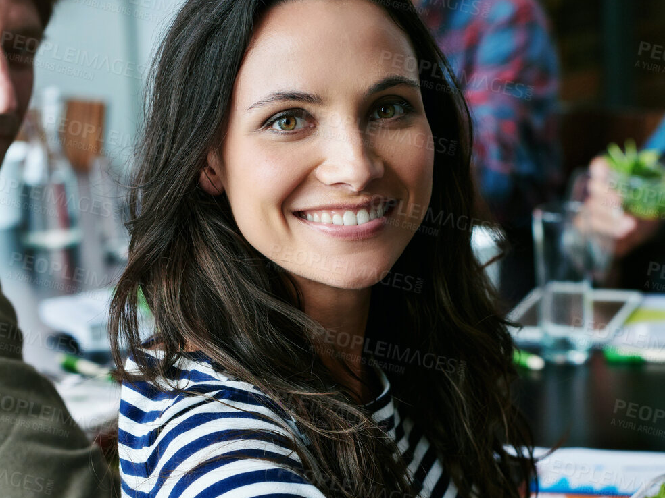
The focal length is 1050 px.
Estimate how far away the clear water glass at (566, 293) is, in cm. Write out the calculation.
Edges: (569, 202), (577, 364)
True size across the view: about 27.2 cm
Apparent size = sqrt((577 - 569)^2 + (364 - 202)^2) = 162 px
Depth = focal length * true size / apparent size = 1050 * 27.2 / 162 = 176.3 cm
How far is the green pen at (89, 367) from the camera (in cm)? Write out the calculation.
Edges: (61, 361), (111, 374)
True size across the view: about 8.8 cm
Apparent size = sqrt((111 - 61)^2 + (374 - 361)^2) = 52 px
Depth = focal length * true size / apparent size = 1050 * 8.8 / 52 = 177.7 cm
